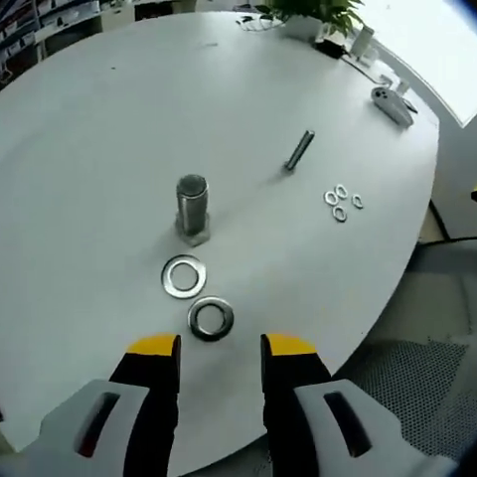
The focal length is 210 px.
Tell me how wide the silver washer near (189,260) is. 0.037 m
The silver washer near (189,260) is how far from the camera? 0.175 m
